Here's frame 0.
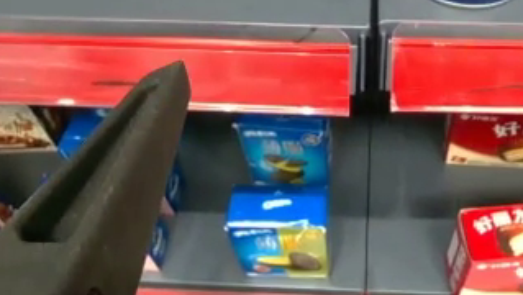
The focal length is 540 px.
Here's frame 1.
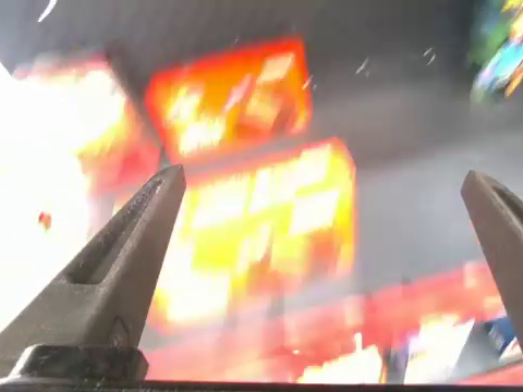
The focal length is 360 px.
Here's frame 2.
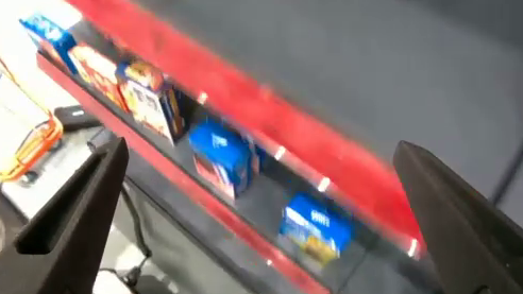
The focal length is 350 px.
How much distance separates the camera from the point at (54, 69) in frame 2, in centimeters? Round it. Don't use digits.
Seventy-nine centimetres

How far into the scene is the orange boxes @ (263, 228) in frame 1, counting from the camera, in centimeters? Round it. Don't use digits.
Twenty-five centimetres

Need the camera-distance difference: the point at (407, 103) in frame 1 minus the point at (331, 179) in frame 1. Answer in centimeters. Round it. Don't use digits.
Twenty centimetres

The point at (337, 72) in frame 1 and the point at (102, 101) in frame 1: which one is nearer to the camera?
The point at (102, 101) in frame 1

